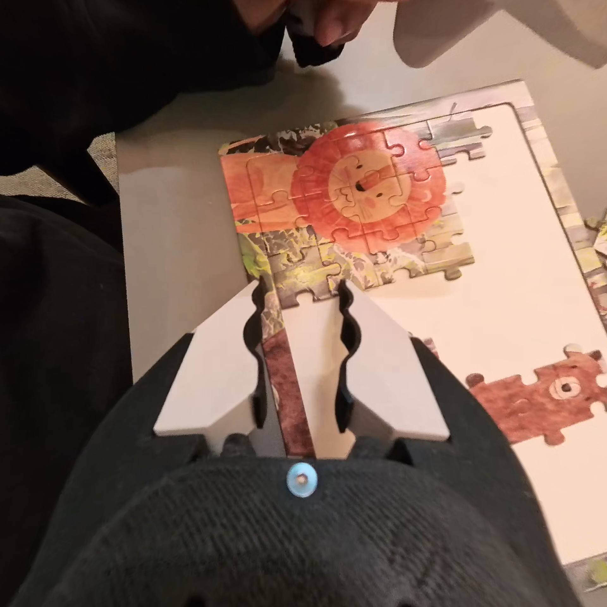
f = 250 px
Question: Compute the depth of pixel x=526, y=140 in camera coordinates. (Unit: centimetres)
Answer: Roughly 17.3 centimetres

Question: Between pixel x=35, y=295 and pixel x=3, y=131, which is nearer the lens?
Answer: Pixel x=35, y=295

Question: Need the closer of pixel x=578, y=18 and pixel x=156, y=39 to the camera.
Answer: Pixel x=578, y=18

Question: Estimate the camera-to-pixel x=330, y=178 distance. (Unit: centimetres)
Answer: Roughly 16.8 centimetres

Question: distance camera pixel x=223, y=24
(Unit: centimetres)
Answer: Roughly 12.9 centimetres

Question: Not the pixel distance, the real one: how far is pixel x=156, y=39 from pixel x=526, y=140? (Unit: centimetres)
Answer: Roughly 23.3 centimetres

